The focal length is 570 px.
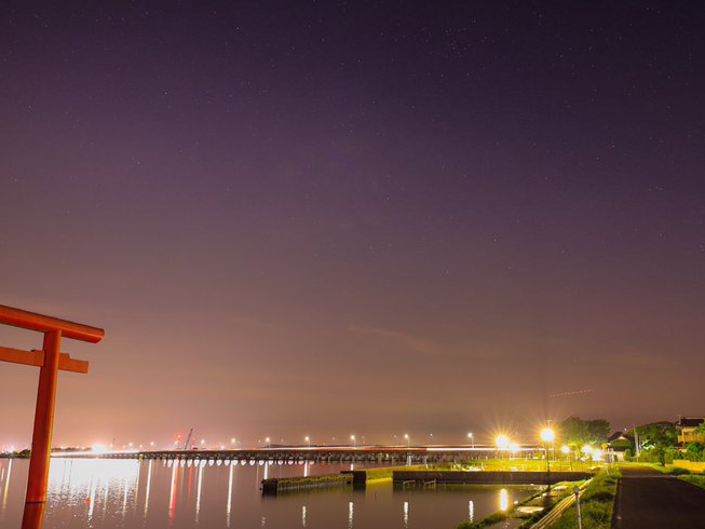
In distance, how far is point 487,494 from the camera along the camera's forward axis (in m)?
59.7

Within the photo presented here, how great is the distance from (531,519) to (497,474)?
4504cm

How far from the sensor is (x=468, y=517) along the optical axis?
4092 centimetres

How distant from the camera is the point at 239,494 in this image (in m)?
68.5

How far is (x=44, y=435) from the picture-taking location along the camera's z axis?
4244cm

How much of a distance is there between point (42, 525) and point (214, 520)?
11.2m

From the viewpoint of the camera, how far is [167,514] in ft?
157

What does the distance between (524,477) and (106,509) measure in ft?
156

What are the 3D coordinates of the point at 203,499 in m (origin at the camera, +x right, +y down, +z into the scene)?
(-15.80, 26.02, 62.38)

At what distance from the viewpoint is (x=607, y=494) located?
31816 mm

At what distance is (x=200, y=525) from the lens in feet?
135

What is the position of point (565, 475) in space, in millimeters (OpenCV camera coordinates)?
(26036, 25871, 63950)

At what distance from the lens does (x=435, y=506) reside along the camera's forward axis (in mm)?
50267

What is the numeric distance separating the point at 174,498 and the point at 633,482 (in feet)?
157

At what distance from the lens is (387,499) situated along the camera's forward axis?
58.8m

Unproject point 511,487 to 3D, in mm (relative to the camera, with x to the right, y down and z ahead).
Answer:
(20348, 28516, 67455)

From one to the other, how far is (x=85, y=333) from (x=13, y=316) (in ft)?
17.7
